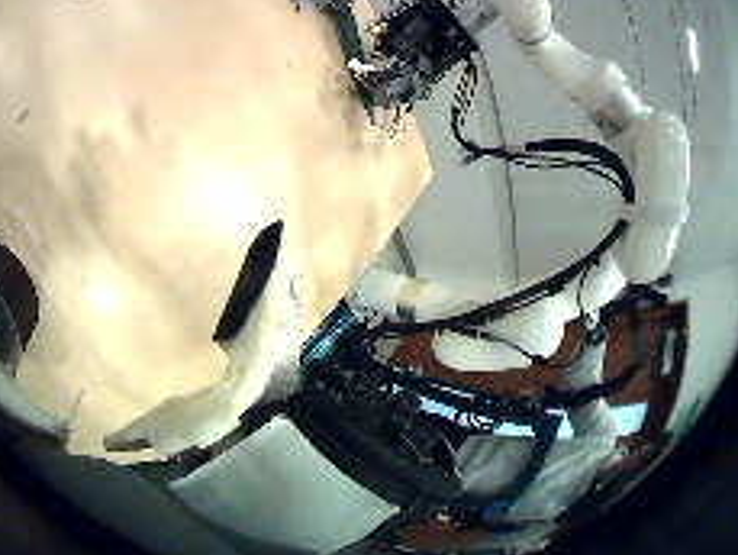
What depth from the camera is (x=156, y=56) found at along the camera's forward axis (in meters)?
0.14

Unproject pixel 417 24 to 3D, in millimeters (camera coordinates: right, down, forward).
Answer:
(92, -364, 229)

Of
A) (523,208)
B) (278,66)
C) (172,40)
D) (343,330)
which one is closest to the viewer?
(172,40)

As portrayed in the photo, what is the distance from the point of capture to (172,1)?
102 mm

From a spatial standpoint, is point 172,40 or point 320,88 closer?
point 172,40

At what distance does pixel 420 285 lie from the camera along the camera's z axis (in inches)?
20.59

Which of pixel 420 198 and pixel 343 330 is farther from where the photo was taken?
pixel 420 198

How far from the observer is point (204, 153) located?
0.24m

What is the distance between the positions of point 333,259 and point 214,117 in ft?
1.02

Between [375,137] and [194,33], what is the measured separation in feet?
1.32

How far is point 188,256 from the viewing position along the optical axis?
0.27m

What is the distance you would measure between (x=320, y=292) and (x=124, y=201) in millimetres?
335

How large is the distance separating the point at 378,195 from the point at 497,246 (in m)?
1.11

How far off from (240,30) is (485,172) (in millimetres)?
1137

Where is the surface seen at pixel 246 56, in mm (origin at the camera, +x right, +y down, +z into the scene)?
(-177, -288, 214)

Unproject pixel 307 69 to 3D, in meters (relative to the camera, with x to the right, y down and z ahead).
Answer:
(-0.102, -0.333, 0.292)

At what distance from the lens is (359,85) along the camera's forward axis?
38.5cm

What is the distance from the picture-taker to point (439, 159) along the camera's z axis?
109.4cm

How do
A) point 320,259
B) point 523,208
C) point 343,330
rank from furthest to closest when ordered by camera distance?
1. point 523,208
2. point 343,330
3. point 320,259

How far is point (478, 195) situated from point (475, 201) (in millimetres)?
46

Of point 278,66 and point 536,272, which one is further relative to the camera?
point 536,272

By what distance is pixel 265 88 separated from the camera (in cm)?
25.7

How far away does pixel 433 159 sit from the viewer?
43.75 inches
